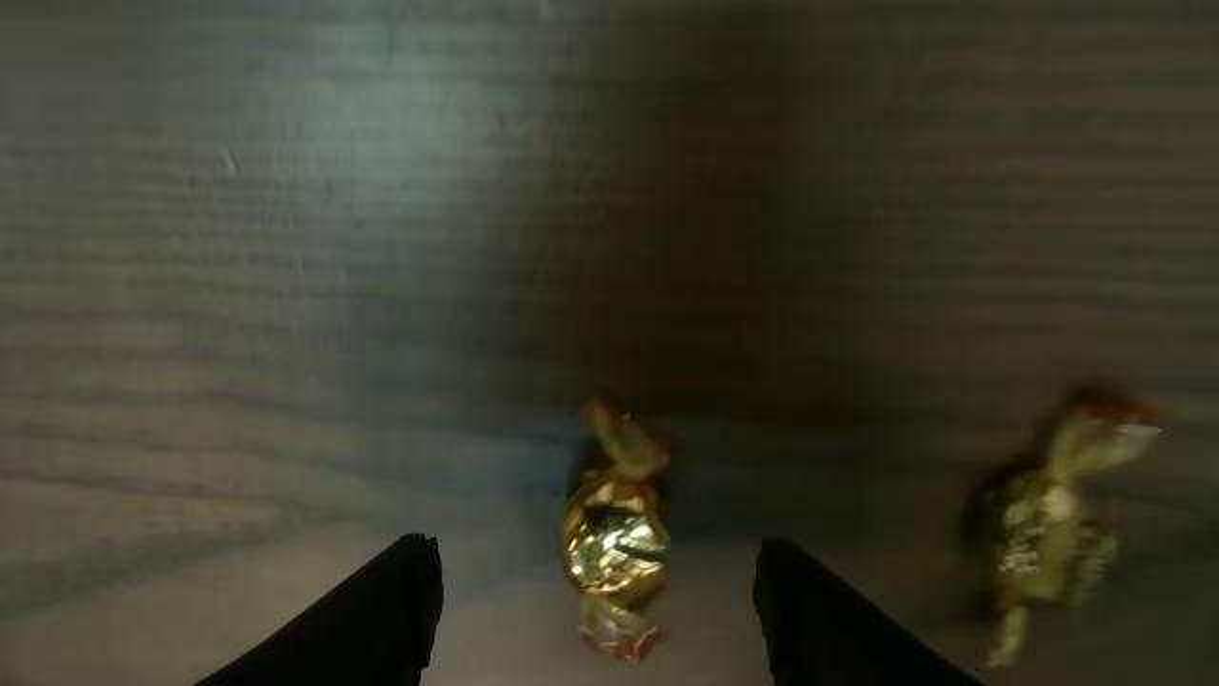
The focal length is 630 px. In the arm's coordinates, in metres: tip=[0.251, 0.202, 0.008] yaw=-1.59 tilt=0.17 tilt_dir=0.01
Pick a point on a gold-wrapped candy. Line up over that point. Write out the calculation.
Gold-wrapped candy: at (614, 532)
Spot straight below the gripper: (609, 489)
Error right in the image ≈ 0.001 m
Error up in the image ≈ -0.008 m
Image right, in the arm's axes = (cos(yaw), sin(yaw)) = (cos(-1.59), sin(-1.59)) = (-0.019, -1.000)
Image up, in the arm's axes = (-sin(yaw), cos(yaw)) = (1.000, -0.019)
Move = error right × image right + error up × image up = 0.001 × (-0.019, -1.000) + (-0.008) × (1.000, -0.019) = (-0.008, -0.001) m
Goal = tip + move = (0.251, 0.202) + (-0.008, -0.001) = (0.243, 0.201) m
Length of the move = √((-0.008)² + (-0.001)²) = 0.008 m
Already lined up (within 0.02 m)? 0.008 < 0.02, so yes
